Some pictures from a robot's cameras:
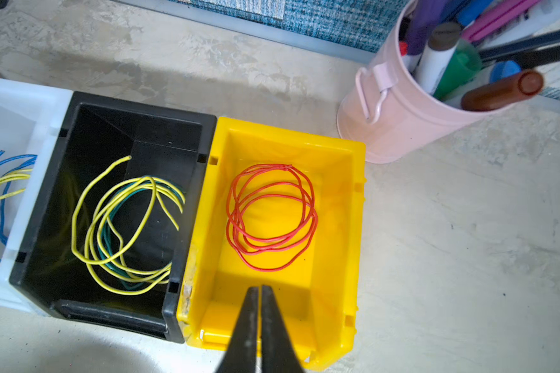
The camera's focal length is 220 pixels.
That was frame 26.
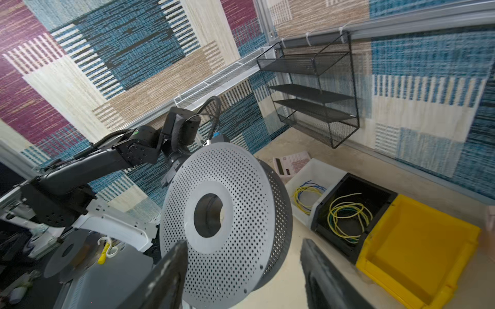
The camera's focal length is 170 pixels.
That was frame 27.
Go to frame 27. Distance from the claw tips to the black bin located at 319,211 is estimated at 425 millimeters.
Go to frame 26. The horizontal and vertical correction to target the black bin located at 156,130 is 93 millimeters left and 37 millimeters up.
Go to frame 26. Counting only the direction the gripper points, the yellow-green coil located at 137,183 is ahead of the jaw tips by 111 millimeters.
